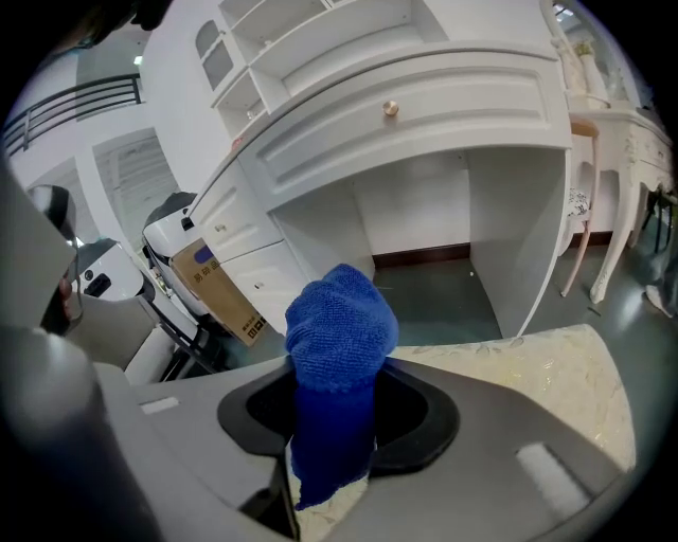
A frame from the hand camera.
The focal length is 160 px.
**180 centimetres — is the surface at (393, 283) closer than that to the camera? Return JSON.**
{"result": true}

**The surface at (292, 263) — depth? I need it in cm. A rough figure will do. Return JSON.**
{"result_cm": 41}

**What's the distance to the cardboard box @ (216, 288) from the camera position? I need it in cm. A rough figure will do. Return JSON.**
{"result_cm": 75}

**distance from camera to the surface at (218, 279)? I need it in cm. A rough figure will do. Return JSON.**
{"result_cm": 76}

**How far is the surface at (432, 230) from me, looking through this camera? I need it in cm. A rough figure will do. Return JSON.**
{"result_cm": 79}

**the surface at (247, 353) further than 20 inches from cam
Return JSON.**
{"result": true}

